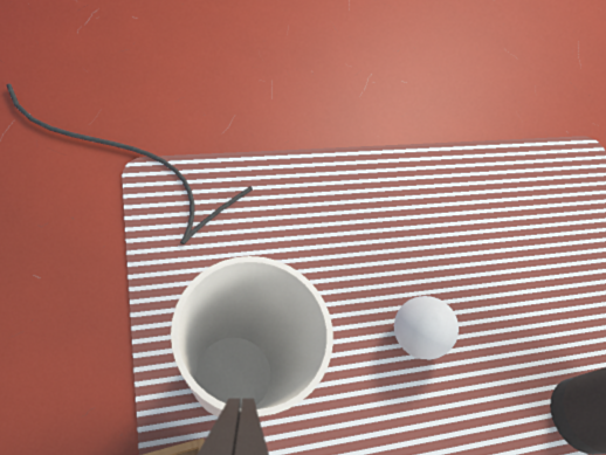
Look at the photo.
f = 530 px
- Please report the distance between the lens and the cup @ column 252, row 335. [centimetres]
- That's 34.4 centimetres.
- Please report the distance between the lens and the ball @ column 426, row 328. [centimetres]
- That's 34.6 centimetres.
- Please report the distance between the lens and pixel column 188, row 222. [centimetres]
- That's 38.4 centimetres.
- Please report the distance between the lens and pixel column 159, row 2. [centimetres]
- That's 48.3 centimetres.
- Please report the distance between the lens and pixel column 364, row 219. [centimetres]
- That's 42.1 centimetres.
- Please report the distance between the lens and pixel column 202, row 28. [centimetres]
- That's 47.9 centimetres.
